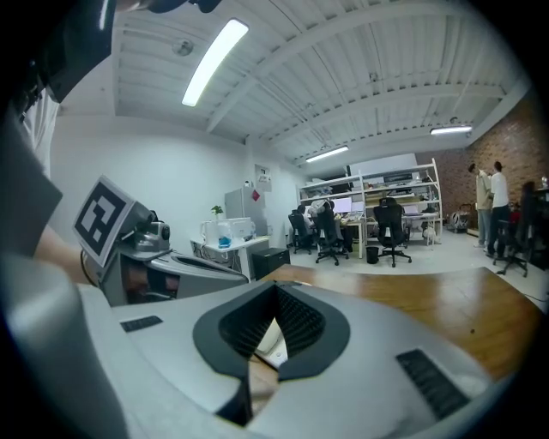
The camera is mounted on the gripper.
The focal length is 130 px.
- I need to know which of point 280,134 and point 217,174 is farther from the camera.
a. point 280,134
b. point 217,174
- a
- I need to know which of point 325,136 and point 311,195 is farther from the camera.
a. point 311,195
b. point 325,136
- a
- What's the camera's distance to point 352,216?
a. 1.42 m
b. 2.49 m
- b
- How far from the camera would you say point 283,140 is?
a. 1.71 m
b. 2.69 m
- b
